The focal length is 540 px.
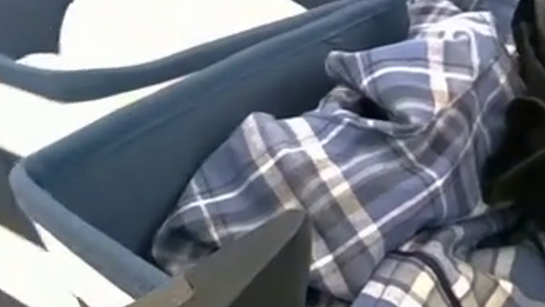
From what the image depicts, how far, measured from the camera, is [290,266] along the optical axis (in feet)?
0.308

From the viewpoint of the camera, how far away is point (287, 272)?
0.093m

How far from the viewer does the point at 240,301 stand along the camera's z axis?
2.92 inches

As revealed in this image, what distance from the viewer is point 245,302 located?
0.076 metres

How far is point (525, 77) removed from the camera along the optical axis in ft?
0.684

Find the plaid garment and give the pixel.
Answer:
(389, 179)

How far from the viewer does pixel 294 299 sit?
3.80 inches
